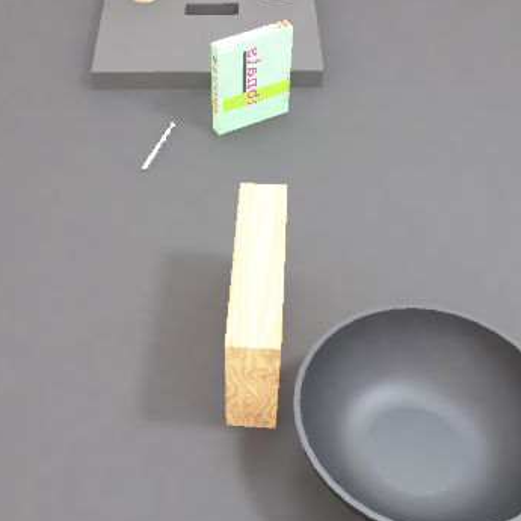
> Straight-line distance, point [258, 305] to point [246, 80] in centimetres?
23 cm
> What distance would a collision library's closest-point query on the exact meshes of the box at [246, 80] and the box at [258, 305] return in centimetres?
13 cm
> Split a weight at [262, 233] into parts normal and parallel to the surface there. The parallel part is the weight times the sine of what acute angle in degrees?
0°
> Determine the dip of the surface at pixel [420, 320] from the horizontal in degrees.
74°
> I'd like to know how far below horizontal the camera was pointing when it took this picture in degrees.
48°
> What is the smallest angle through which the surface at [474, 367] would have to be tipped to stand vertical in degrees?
36°
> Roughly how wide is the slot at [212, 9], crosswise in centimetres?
2 cm
